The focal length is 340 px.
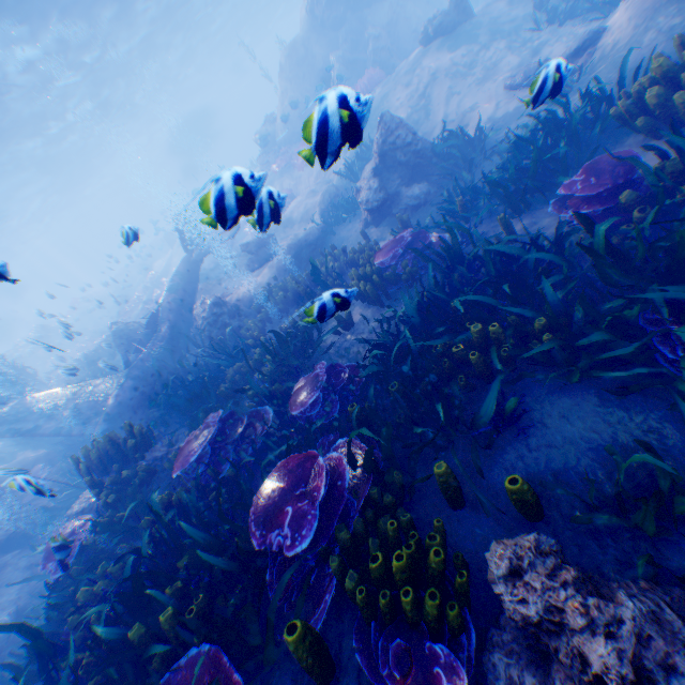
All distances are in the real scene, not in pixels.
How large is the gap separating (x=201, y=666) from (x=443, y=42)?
18.1 m

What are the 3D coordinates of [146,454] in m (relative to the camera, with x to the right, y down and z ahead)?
(-3.70, 2.11, 6.46)

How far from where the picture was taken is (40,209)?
41.0m

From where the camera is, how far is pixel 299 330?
27.2 feet

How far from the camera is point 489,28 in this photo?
12.3 m

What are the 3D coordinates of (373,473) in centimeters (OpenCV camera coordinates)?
(33, 142, 371)

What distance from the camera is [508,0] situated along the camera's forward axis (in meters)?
13.6

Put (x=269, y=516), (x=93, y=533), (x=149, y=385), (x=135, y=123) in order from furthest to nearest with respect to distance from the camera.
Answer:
(x=135, y=123), (x=149, y=385), (x=93, y=533), (x=269, y=516)

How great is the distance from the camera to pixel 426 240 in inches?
277

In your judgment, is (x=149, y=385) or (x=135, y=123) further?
(x=135, y=123)

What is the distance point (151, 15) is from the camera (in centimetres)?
2247

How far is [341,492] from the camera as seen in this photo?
3.43 meters

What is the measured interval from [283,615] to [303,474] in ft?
4.21

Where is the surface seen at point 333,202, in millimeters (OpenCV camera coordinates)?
(-357, -5486, 13453)

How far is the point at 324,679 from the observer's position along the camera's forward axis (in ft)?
8.65

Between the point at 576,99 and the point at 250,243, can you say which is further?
the point at 250,243

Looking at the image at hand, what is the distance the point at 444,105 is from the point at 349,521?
13441mm

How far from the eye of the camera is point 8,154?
24.0 metres

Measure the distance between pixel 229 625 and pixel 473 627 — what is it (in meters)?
2.06

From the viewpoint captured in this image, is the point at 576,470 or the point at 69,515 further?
the point at 69,515

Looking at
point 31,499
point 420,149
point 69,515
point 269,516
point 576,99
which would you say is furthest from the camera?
point 31,499

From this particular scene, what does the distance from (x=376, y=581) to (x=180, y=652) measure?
176 cm

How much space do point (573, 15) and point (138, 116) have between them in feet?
144
